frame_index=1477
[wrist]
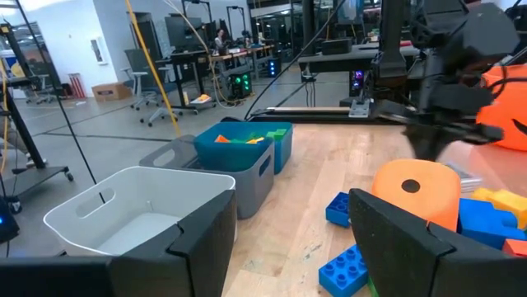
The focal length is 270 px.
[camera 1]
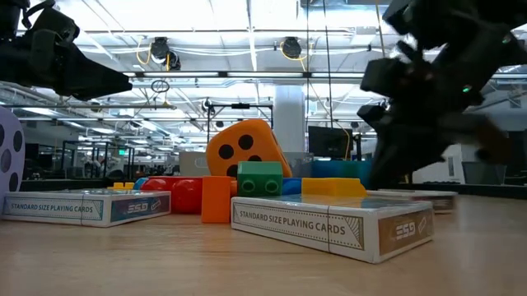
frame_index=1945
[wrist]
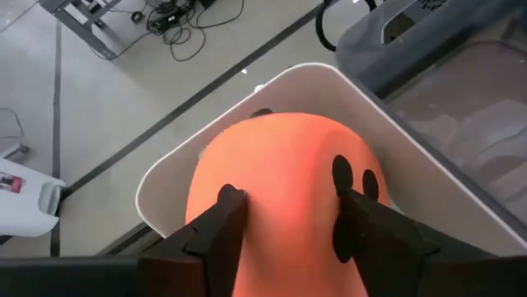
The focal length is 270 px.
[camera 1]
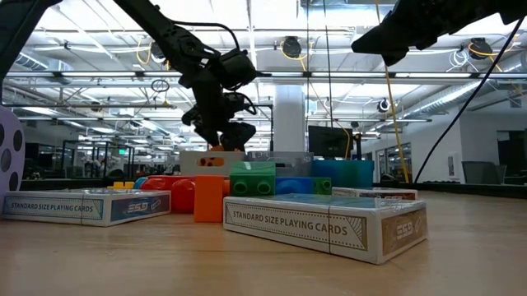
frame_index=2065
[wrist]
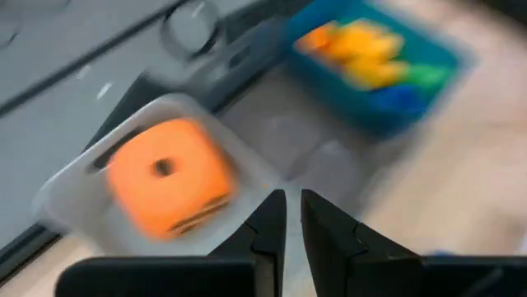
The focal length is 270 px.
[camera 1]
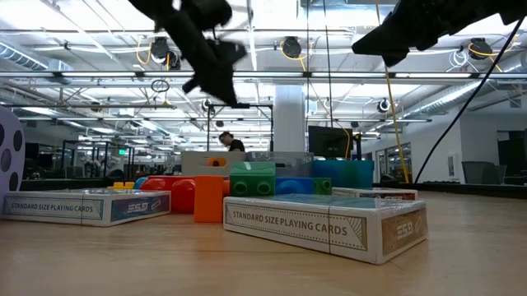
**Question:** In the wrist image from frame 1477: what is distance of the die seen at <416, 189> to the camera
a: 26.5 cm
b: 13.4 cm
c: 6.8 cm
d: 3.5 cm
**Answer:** a

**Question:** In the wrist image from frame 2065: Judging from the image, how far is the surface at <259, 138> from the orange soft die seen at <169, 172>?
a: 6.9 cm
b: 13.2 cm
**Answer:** b

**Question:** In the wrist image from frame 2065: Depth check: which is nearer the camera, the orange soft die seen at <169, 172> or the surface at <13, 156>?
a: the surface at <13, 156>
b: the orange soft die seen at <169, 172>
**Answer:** b

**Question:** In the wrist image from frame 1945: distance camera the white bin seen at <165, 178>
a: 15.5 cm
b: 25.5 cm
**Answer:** a

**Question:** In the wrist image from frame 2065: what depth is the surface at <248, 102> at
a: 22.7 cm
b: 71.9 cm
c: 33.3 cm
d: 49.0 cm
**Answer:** c

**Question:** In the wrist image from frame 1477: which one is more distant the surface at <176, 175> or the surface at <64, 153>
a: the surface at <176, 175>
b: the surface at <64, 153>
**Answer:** b

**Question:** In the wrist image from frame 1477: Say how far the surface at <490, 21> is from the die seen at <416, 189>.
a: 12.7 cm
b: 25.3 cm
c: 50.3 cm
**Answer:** b

